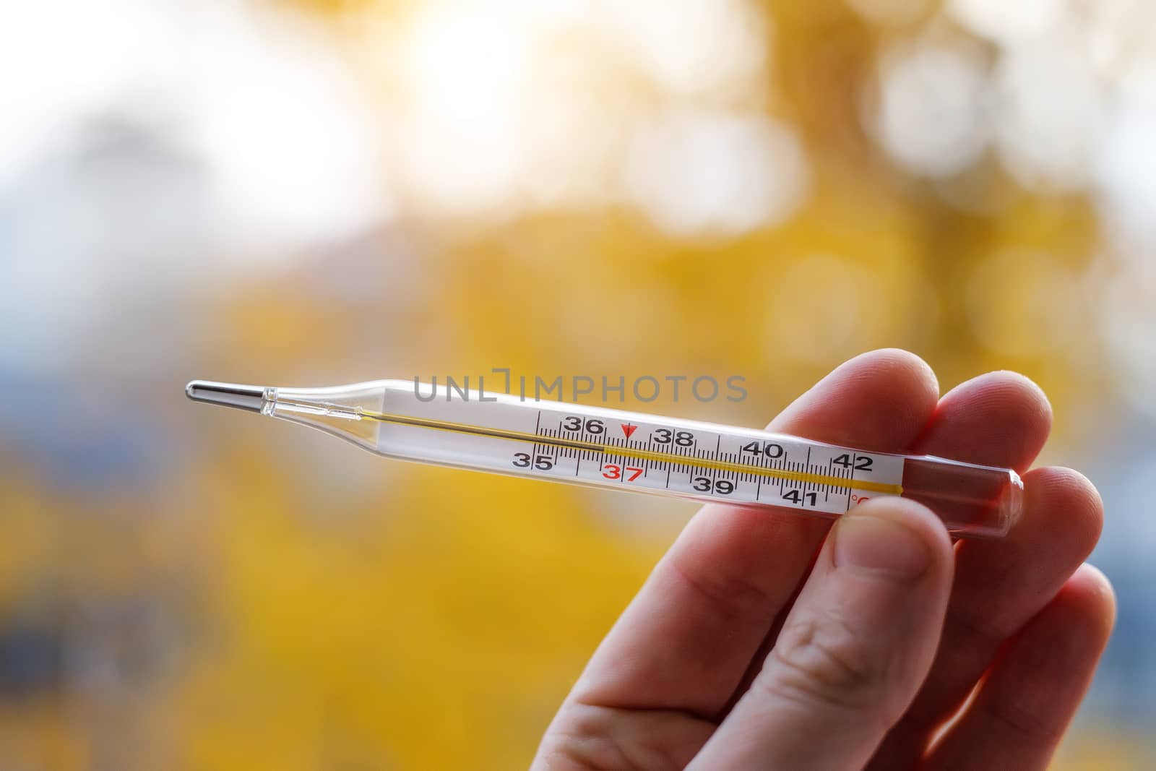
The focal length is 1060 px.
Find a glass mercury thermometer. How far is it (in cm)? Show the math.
Location: (630, 450)
Opposite edges: (185, 392), (1017, 502)
Apparent size = sqrt((1017 - 185)**2 + (502 - 392)**2) = 839 px
Physical size ~ 12.3 cm
Distance = focal length * physical size / apparent size = 1060 * 12.3 / 839 = 15.5 cm
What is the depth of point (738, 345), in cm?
22.1
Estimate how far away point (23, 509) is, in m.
0.21
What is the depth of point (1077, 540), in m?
0.16
